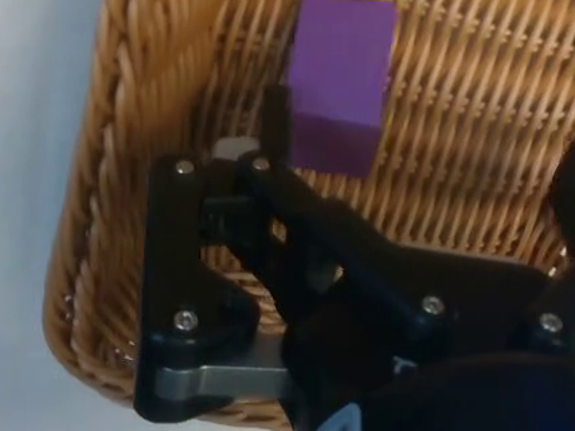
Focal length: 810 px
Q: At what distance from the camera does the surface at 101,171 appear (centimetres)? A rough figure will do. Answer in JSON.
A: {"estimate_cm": 24}
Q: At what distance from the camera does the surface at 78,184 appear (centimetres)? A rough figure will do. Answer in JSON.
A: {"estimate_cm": 24}
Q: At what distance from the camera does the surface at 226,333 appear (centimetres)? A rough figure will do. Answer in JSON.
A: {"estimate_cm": 14}
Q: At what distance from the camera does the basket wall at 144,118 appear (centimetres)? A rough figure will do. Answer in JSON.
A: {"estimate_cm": 24}
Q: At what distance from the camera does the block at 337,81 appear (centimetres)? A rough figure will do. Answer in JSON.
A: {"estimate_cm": 25}
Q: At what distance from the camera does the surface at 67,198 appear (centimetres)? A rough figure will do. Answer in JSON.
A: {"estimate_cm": 24}
